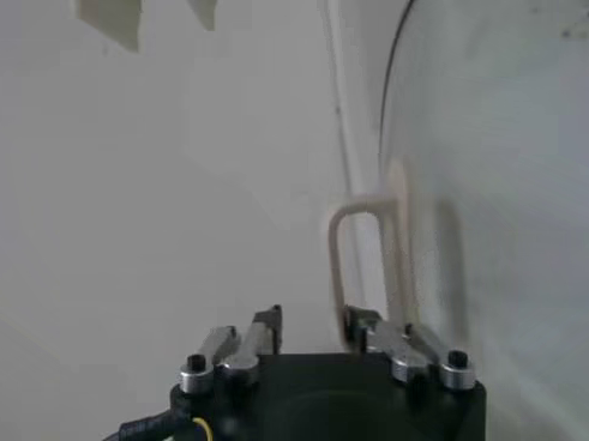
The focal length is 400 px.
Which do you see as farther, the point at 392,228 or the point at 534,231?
the point at 392,228

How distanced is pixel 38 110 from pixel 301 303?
1.543 feet

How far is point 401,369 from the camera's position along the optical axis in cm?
15.3

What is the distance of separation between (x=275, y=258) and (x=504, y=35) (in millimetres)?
476

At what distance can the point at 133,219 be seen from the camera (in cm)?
58.1

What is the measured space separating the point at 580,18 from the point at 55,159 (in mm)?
625

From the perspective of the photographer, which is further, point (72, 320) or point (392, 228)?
point (72, 320)

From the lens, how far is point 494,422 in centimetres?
20.1

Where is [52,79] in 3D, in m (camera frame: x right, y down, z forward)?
(-0.341, -0.198, 0.550)

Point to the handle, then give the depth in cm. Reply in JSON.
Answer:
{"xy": [364, 205], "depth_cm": 23.3}

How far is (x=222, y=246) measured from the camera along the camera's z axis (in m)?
0.587

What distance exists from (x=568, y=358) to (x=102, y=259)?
59.4 cm

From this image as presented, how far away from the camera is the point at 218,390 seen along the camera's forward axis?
0.150m

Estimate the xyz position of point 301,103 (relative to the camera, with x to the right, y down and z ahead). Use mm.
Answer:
(10, -165, 559)

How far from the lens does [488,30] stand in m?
0.151

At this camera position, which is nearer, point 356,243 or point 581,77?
point 581,77

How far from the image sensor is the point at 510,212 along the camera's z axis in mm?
154

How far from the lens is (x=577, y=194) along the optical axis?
118 millimetres
